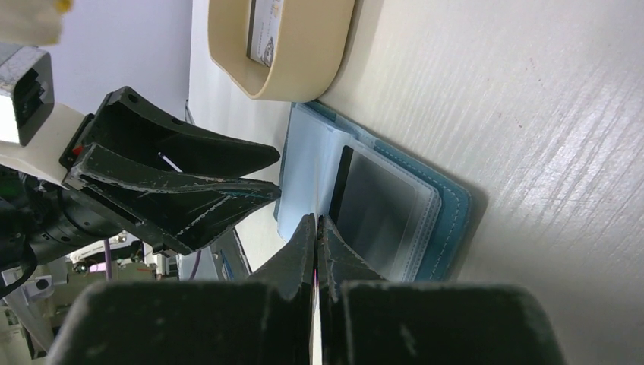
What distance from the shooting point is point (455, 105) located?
0.12 m

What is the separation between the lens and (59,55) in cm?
61.3

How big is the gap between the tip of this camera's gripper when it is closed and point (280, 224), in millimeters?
102

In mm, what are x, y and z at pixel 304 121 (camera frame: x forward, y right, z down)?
(205, -10, -39)

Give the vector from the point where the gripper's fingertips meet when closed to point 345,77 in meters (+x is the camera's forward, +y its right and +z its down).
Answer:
(0.035, 0.016, -0.076)

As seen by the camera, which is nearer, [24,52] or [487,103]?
[487,103]

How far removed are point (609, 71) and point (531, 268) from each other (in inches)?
2.25

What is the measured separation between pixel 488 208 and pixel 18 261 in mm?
290

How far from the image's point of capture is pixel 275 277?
0.08m

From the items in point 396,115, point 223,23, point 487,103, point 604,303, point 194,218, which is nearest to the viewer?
point 604,303

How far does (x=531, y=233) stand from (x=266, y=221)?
0.774 ft

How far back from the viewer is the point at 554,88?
0.09 metres

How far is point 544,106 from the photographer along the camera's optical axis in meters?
0.10

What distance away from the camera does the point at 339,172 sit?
0.17 meters

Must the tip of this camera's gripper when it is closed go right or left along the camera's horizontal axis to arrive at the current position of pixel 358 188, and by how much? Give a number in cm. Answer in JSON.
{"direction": "right", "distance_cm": 2.0}

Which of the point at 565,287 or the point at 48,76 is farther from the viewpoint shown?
the point at 48,76

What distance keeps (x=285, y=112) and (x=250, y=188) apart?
2.78 inches

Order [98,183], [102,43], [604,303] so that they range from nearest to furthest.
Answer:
[604,303] → [98,183] → [102,43]

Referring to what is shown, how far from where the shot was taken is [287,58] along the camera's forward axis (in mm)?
165

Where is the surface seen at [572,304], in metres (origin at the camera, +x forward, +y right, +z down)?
(0.090, 0.070, 0.033)

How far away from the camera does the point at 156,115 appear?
0.780ft

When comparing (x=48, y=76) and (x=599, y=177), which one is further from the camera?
(x=48, y=76)

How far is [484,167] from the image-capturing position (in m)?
0.11

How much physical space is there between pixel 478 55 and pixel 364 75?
0.07m

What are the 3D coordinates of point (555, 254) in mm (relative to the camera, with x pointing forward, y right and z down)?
(93, 67, 20)

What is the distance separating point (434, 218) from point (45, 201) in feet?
0.83

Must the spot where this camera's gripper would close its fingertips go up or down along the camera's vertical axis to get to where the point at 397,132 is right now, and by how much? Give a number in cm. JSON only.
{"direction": "up", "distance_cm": 4.0}
